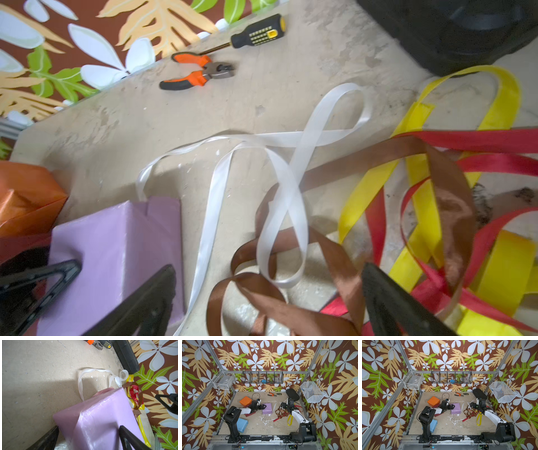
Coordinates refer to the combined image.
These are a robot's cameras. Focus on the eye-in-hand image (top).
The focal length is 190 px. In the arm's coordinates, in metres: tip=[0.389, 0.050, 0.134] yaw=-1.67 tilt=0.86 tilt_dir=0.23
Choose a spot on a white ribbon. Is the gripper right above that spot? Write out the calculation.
White ribbon: pixel (288, 186)
Going straight down, the gripper lands at: (309, 255)
Error right in the picture ≈ -0.020 m
Error up in the picture ≈ 0.072 m
Picture right, in the arm's axes = (cos(yaw), sin(yaw)) = (cos(-1.67), sin(-1.67)) = (-0.099, -0.995)
Picture up, in the arm's axes = (-sin(yaw), cos(yaw)) = (0.995, -0.099)
Move = error right · picture right + error up · picture up = -0.020 · (-0.099, -0.995) + 0.072 · (0.995, -0.099) = (0.074, 0.013) m
Target = tip + move = (0.389, 0.050) + (0.074, 0.013) = (0.463, 0.063) m
Length of the move = √(0.074² + 0.013²) = 0.075 m
Lined up (within 0.02 m)? 0.075 ≥ 0.02, so no
